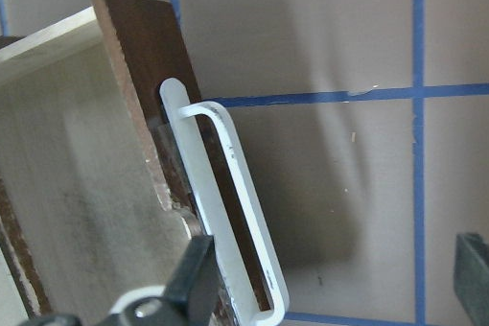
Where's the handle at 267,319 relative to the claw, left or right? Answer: left
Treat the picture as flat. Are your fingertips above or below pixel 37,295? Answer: above
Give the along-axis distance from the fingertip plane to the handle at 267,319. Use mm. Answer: 129
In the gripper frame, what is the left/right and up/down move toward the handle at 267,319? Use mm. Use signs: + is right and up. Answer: -39, -114
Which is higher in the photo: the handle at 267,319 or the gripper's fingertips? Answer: the gripper's fingertips
